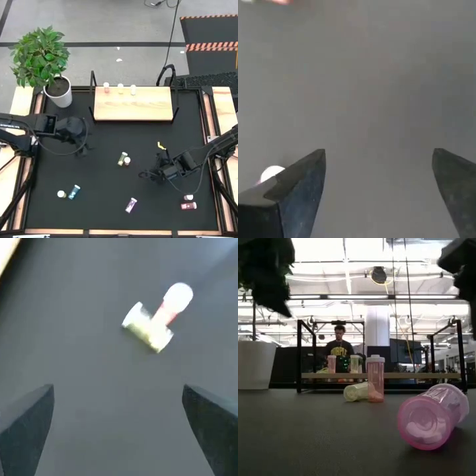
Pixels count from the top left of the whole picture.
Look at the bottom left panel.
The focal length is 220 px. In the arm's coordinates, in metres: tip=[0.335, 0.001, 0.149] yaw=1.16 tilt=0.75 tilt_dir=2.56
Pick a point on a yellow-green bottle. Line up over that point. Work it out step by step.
Yellow-green bottle: at (147, 327)
Where the gripper would land: (87, 424)
Error right in the picture ≈ 0.075 m
Error up in the picture ≈ 0.121 m
Picture right, in the arm's axes = (cos(yaw), sin(yaw)) = (cos(1.16), sin(1.16)) = (0.399, 0.917)
Picture up, in the arm's axes = (-sin(yaw), cos(yaw)) = (-0.917, 0.399)
Move = error right * picture right + error up * picture up = 0.075 * (0.399, 0.917) + 0.121 * (-0.917, 0.399) = (-0.081, 0.117) m
Target = tip + move = (0.335, 0.001) + (-0.081, 0.117) = (0.254, 0.118) m
Length of the move = sqrt((-0.081)^2 + 0.117^2) = 0.142 m
Lined up before the move (within 0.02 m)? 0.142 >= 0.02, so no
